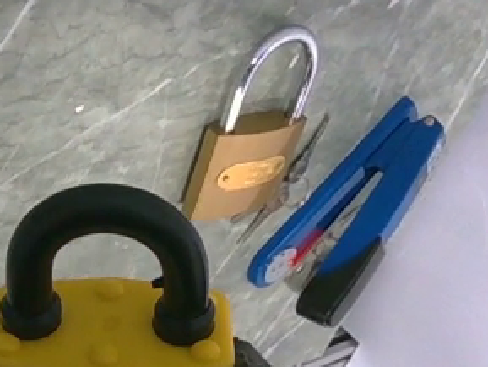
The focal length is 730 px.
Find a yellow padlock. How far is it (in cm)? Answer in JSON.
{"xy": [105, 352], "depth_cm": 12.3}
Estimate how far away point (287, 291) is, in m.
0.54
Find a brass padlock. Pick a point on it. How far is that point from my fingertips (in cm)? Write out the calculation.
Where the fingertips would meet: pixel (116, 351), depth ≈ 14.9 cm
Brass padlock: pixel (245, 149), depth ≈ 35.6 cm
Ahead = object depth - fingertip depth = 35.6 - 14.9 = 20.7 cm
Right of the fingertips ≈ 5.4 cm
Down from the fingertips ≈ -7.4 cm
Total distance = √(ahead² + right² + down²) = √(20.7² + 5.4² + (-7.4)²) = 22.6 cm
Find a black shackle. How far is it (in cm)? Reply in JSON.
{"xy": [92, 208], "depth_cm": 11.1}
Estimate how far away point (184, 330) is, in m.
0.12
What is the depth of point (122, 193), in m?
0.11
